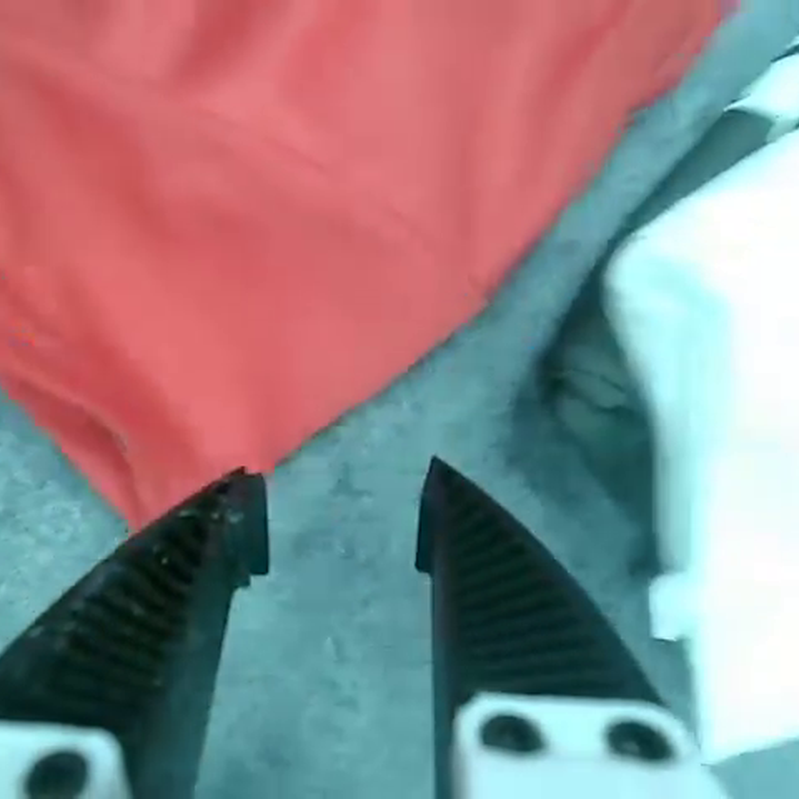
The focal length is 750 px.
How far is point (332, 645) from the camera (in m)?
0.209
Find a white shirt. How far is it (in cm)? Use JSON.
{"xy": [761, 401], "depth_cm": 18.0}
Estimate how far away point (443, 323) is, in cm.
20.1
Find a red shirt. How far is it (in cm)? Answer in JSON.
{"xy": [230, 218], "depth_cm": 17.9}
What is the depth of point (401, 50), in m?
0.188
